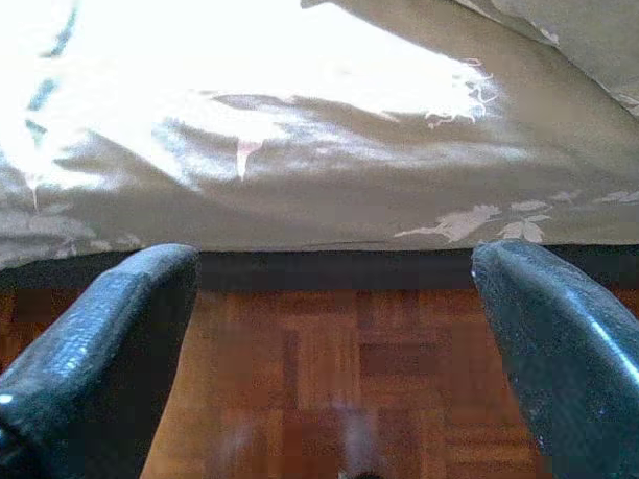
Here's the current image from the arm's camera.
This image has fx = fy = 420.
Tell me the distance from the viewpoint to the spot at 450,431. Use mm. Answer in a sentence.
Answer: The spot at 450,431 has a depth from the camera of 670 millimeters.
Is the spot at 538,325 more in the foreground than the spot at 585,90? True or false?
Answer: True.
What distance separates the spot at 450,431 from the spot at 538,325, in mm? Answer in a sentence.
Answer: distance from the spot at 450,431 to the spot at 538,325 is roughly 686 millimeters
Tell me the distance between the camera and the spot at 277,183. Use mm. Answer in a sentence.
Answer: From the viewpoint of this photo, the spot at 277,183 is 296 millimeters away.
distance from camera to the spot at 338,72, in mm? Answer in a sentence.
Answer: The spot at 338,72 has a depth from the camera of 257 millimeters.
